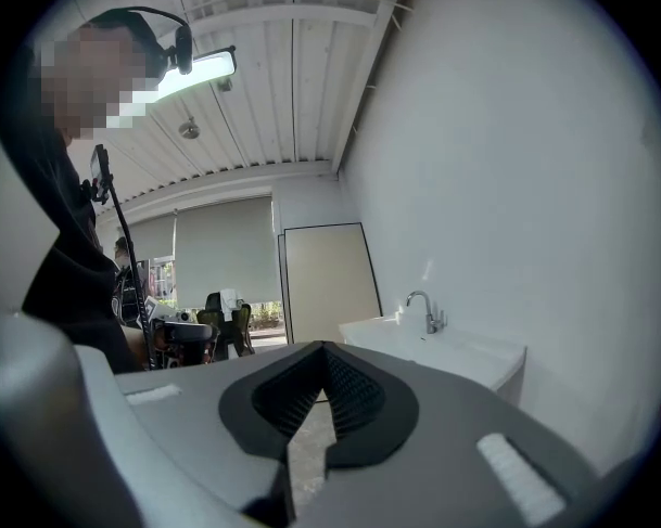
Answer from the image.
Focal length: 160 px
1. Estimate the camera's range to the surface at 347,154. Answer in m. Tell me briefly.
Its depth is about 2.00 m.
2. how far away is the surface at 337,242 from the surface at 204,330
Answer in m. Tell me briefly.
Roughly 1.67 m in a straight line.
3. How much distance separates the camera from the surface at 204,330? Answer in m. Tell me briefly.
Depth: 0.22 m.
4. What's the camera depth reading for the surface at 194,169? Answer in m. Tell me briefly.
Roughly 1.79 m.
5. depth from camera for the surface at 337,242
Answer in m. Tell me briefly.
1.83 m or so.
6. The surface at 196,329 closer than the surface at 275,140? Write 1 for yes and 0 for no.
1
7. Let me know the depth of the surface at 188,274. Answer in m. Tell me briefly.
The surface at 188,274 sits about 2.07 m away.
